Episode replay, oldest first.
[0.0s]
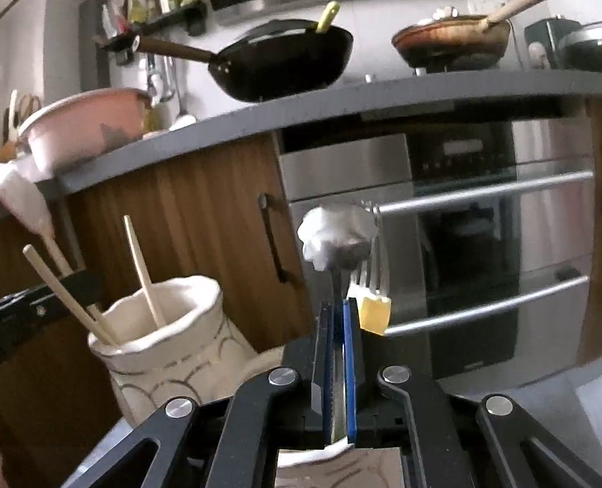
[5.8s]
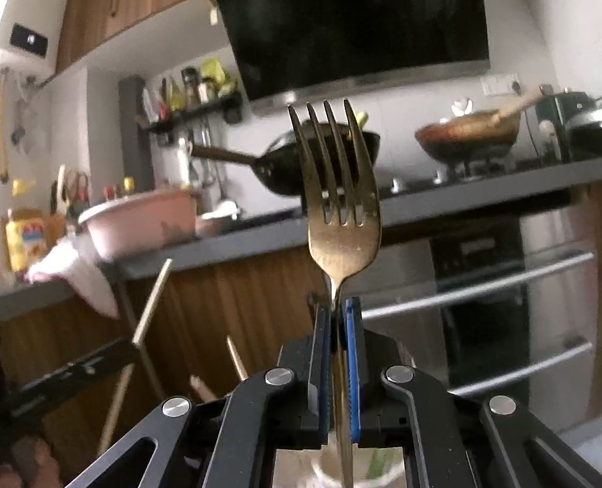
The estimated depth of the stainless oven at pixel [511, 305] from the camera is 559 mm.
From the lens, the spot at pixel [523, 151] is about 945 mm away.
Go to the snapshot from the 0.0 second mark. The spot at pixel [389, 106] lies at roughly 442 mm from the camera.
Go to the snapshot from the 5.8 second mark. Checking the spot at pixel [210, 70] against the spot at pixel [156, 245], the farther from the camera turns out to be the spot at pixel [210, 70].
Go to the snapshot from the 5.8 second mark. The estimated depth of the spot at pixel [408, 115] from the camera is 1085 mm.
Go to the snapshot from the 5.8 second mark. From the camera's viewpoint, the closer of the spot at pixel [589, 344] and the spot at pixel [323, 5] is the spot at pixel [589, 344].
